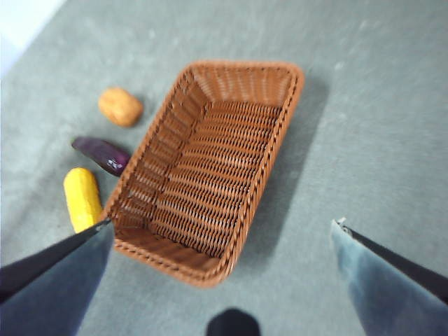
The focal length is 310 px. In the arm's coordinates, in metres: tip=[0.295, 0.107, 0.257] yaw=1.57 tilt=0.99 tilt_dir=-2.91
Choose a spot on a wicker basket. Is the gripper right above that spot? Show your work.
Wicker basket: at (184, 199)
Spot straight below the gripper: (304, 314)
Gap right in the image: about -0.141 m
Gap up in the image: about 0.144 m
Image right, in the arm's axes = (cos(yaw), sin(yaw)) = (cos(1.57), sin(1.57)) = (0.001, 1.000)
Image up, in the arm's axes = (-sin(yaw), cos(yaw)) = (-1.000, 0.001)
Move = gap right * image right + gap up * image up = -0.141 * (0.001, 1.000) + 0.144 * (-1.000, 0.001) = (-0.144, -0.141) m
Target = tip + move = (0.295, 0.107) + (-0.144, -0.141) = (0.151, -0.034) m
Distance to move = sqrt((-0.144)^2 + (-0.141)^2) = 0.202 m
Lined up (within 0.02 m)? 0.202 >= 0.02, so no
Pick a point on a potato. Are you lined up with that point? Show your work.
Potato: at (117, 104)
Spot straight below the gripper: (304, 314)
Gap right in the image: about -0.255 m
Gap up in the image: about 0.313 m
Image right, in the arm's axes = (cos(yaw), sin(yaw)) = (cos(1.57), sin(1.57)) = (0.001, 1.000)
Image up, in the arm's axes = (-sin(yaw), cos(yaw)) = (-1.000, 0.001)
Move = gap right * image right + gap up * image up = -0.255 * (0.001, 1.000) + 0.313 * (-1.000, 0.001) = (-0.313, -0.255) m
Target = tip + move = (0.295, 0.107) + (-0.313, -0.255) = (-0.018, -0.148) m
Distance to move = sqrt((-0.313)^2 + (-0.255)^2) = 0.404 m
Lined up (within 0.02 m)? 0.404 >= 0.02, so no
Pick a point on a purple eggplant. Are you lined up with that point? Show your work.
Purple eggplant: at (113, 159)
Spot straight below the gripper: (304, 314)
Gap right in the image: about -0.256 m
Gap up in the image: about 0.220 m
Image right, in the arm's axes = (cos(yaw), sin(yaw)) = (cos(1.57), sin(1.57)) = (0.001, 1.000)
Image up, in the arm's axes = (-sin(yaw), cos(yaw)) = (-1.000, 0.001)
Move = gap right * image right + gap up * image up = -0.256 * (0.001, 1.000) + 0.220 * (-1.000, 0.001) = (-0.220, -0.256) m
Target = tip + move = (0.295, 0.107) + (-0.220, -0.256) = (0.075, -0.149) m
Distance to move = sqrt((-0.220)^2 + (-0.256)^2) = 0.338 m
Lined up (within 0.02 m)? 0.338 >= 0.02, so no
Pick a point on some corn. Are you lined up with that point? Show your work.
Corn: at (80, 182)
Spot straight below the gripper: (304, 314)
Gap right in the image: about -0.309 m
Gap up in the image: about 0.191 m
Image right, in the arm's axes = (cos(yaw), sin(yaw)) = (cos(1.57), sin(1.57)) = (0.001, 1.000)
Image up, in the arm's axes = (-sin(yaw), cos(yaw)) = (-1.000, 0.001)
Move = gap right * image right + gap up * image up = -0.309 * (0.001, 1.000) + 0.191 * (-1.000, 0.001) = (-0.191, -0.309) m
Target = tip + move = (0.295, 0.107) + (-0.191, -0.309) = (0.104, -0.202) m
Distance to move = sqrt((-0.191)^2 + (-0.309)^2) = 0.363 m
Lined up (within 0.02 m)? 0.363 >= 0.02, so no
